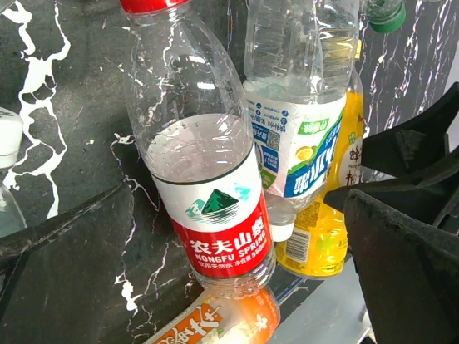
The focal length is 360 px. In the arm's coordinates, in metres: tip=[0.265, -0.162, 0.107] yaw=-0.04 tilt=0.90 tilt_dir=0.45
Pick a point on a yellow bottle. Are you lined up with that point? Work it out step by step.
Yellow bottle: pixel (312, 254)
Where the gripper would land if it went straight down: (173, 159)
Gap right in the picture ~ 0.129 m
Gap up in the picture ~ -0.151 m
Picture right, in the arm's axes = (cos(yaw), sin(yaw)) = (cos(-0.04), sin(-0.04)) = (0.999, -0.040)
Picture up, in the arm's axes = (-sin(yaw), cos(yaw)) = (0.040, 0.999)
Move = gap right * picture right + gap up * picture up = 0.129 * (0.999, -0.040) + (-0.151) * (0.040, 0.999) = (0.123, -0.156) m
New position = tip + move = (0.265, -0.162) + (0.123, -0.156) = (0.388, -0.318) m
Length of the move = sqrt(0.123**2 + (-0.156)**2) = 0.199 m
Lined up (within 0.02 m)? 0.199 >= 0.02, so no
